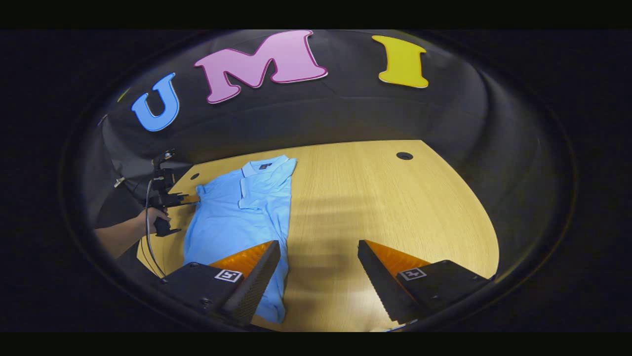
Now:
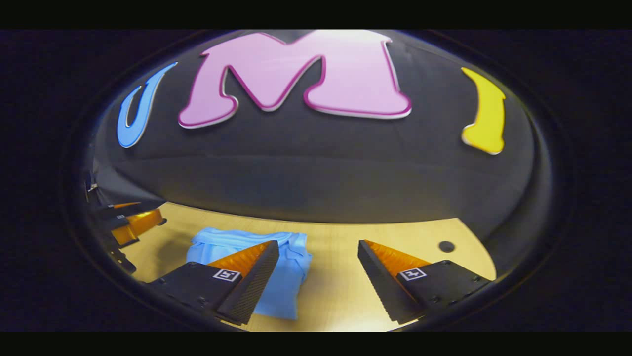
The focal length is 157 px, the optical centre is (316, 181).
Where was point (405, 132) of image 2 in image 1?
[330, 83]
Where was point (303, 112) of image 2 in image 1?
[273, 84]
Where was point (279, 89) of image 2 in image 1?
[258, 77]
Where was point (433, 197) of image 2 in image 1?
[374, 119]
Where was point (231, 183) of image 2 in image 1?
[244, 130]
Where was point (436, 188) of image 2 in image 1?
[373, 112]
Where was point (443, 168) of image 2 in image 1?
[371, 98]
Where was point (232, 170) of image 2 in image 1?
[243, 122]
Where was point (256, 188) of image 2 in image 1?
[259, 129]
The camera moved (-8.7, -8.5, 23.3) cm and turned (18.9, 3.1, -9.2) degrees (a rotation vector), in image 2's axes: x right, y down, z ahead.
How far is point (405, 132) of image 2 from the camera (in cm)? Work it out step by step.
In image 1: (330, 83)
Lens distortion: too large to triangulate
Depth ≈ 21.4 cm
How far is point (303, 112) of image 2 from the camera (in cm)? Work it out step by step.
In image 1: (273, 84)
Lens distortion: too large to triangulate
Depth ≈ 20.5 cm
